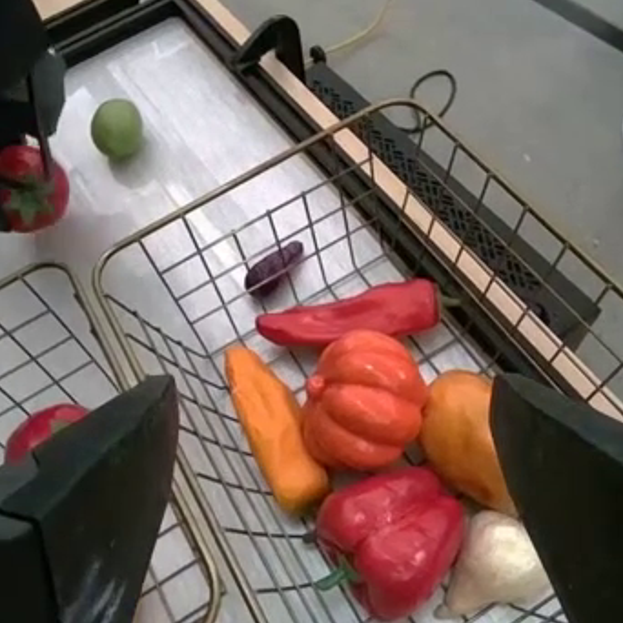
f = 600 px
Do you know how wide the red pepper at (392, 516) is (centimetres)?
about 7.0 cm

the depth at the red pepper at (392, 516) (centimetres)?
about 30.8 cm

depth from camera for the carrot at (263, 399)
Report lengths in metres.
about 0.384 m

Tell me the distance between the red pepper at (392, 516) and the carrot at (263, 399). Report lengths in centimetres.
about 11.3 cm

